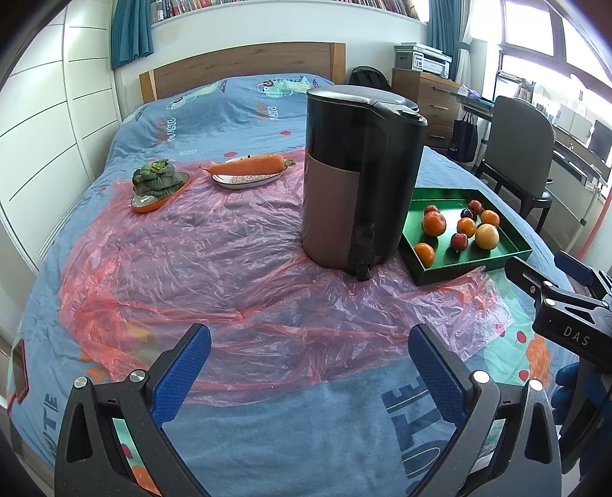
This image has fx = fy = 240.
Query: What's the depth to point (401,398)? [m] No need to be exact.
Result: around 0.20m
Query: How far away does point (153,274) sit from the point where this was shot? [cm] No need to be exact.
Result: around 32cm
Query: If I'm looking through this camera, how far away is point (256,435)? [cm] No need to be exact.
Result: around 18cm
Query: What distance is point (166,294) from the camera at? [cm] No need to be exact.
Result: around 30cm
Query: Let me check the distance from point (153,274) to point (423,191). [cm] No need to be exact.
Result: around 54cm
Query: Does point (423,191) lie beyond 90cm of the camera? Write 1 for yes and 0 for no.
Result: 0
